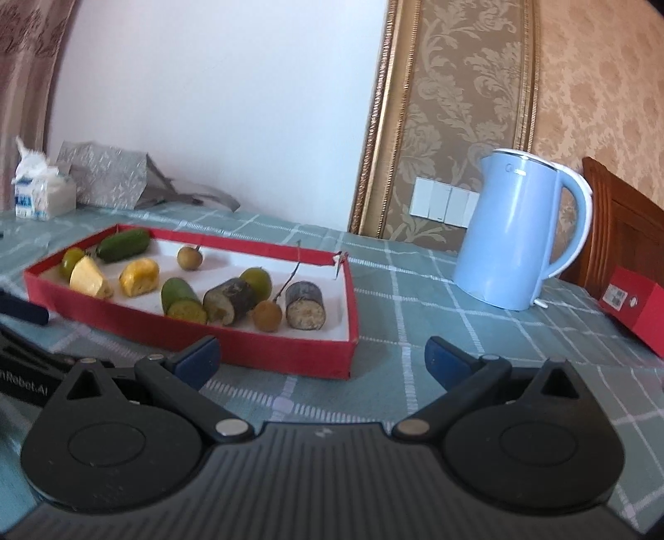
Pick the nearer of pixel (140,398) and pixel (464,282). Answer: Pixel (140,398)
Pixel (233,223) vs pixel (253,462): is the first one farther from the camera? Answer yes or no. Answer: Yes
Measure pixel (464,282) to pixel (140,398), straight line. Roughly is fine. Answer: Around 46 cm
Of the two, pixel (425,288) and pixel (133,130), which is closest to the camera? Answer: Pixel (425,288)
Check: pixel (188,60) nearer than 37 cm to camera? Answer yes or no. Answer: No
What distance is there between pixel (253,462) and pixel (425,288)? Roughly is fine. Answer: Around 41 cm
